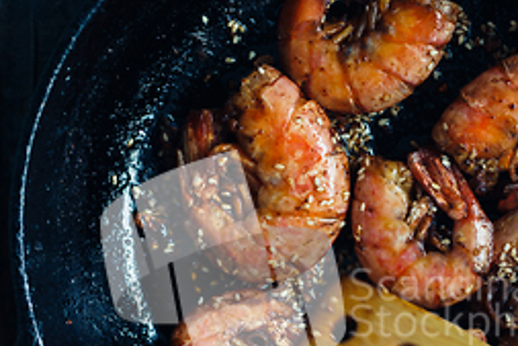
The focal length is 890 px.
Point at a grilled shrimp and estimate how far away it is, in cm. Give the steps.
Pixel: (271, 177)
Endpoints: (261, 66), (269, 281)
Size in the image = sqrt((269 - 261)**2 + (281 - 66)**2) = 215 px
True size ~ 7.8 cm
Depth = focal length * true size / size in the image = 890 * 7.8 / 215 = 32.3 cm
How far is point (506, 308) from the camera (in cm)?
34.3
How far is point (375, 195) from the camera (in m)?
0.33
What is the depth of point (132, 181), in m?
0.36
